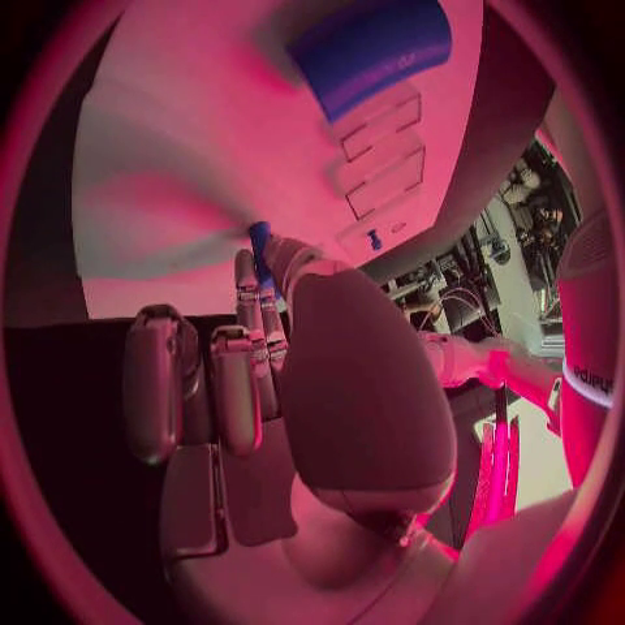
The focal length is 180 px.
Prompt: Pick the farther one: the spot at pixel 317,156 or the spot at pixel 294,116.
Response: the spot at pixel 317,156

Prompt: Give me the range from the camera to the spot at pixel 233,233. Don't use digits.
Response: five inches

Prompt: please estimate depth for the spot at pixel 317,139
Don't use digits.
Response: three inches

